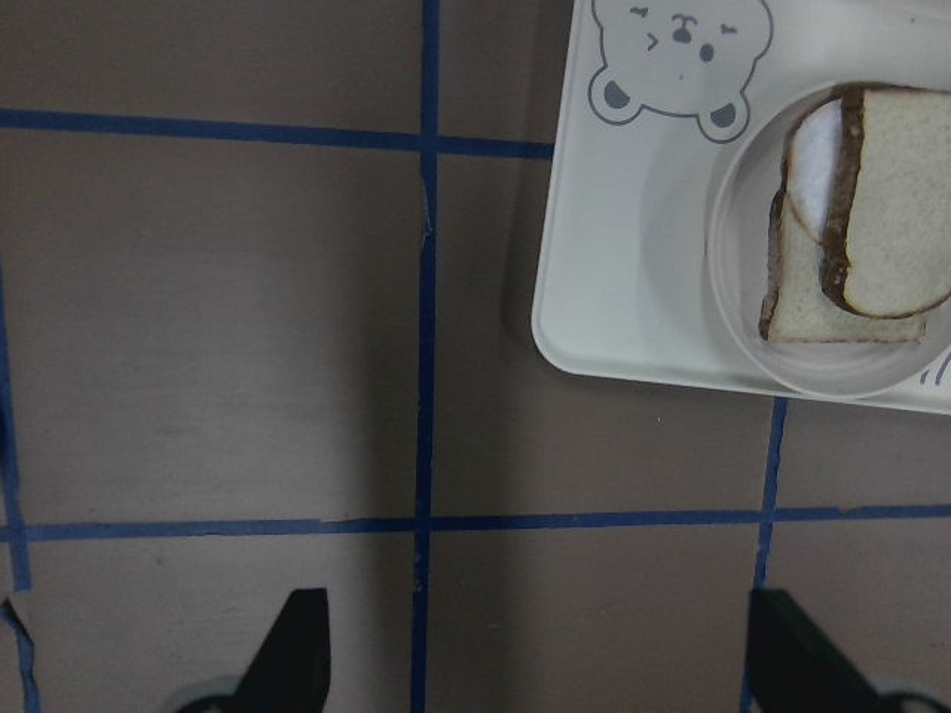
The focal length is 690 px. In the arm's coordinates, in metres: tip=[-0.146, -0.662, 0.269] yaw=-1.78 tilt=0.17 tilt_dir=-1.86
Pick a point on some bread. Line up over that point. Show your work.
Bread: at (886, 236)
Going straight down, the gripper lands at: (429, 397)
Offset right in the picture ≈ 0.269 m
Offset up in the picture ≈ 0.093 m
Picture right, in the arm's axes = (cos(yaw), sin(yaw)) = (cos(-1.78), sin(-1.78)) = (-0.208, -0.978)
Picture up, in the arm's axes = (-sin(yaw), cos(yaw)) = (0.978, -0.208)
Move = offset right × picture right + offset up × picture up = 0.269 × (-0.208, -0.978) + 0.093 × (0.978, -0.208) = (0.035, -0.282) m
Target = tip + move = (-0.146, -0.662) + (0.035, -0.282) = (-0.111, -0.944) m
Distance to move = √(0.035² + (-0.282)²) = 0.284 m
Lined up already (within 0.02 m)? 0.284 ≥ 0.02, so no
